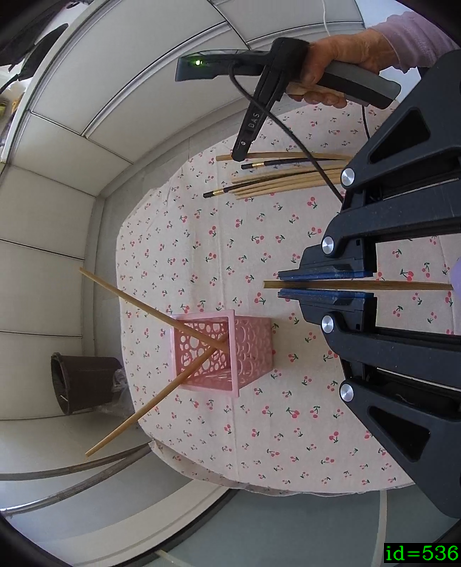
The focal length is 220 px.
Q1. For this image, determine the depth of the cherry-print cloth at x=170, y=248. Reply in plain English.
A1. Close to 14.5 in.

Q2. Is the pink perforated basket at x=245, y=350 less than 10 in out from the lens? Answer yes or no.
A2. Yes

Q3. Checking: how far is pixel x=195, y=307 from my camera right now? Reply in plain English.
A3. Roughly 12.7 in.

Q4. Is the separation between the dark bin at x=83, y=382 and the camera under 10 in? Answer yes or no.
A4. No

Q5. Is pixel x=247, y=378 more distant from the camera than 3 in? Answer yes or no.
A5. Yes

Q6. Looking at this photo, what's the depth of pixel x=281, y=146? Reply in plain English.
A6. That's 11.6 in.

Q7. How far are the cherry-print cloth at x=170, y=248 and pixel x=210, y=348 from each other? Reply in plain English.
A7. Just about 8.2 in.

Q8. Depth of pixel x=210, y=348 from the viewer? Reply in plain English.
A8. Around 9.0 in.

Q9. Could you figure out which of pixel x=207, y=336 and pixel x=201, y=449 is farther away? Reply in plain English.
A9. My answer is pixel x=201, y=449.

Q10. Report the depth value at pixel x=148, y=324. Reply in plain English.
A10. The depth is 14.6 in.

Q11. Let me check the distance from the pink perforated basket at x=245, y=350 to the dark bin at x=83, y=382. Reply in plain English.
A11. roughly 30.4 in

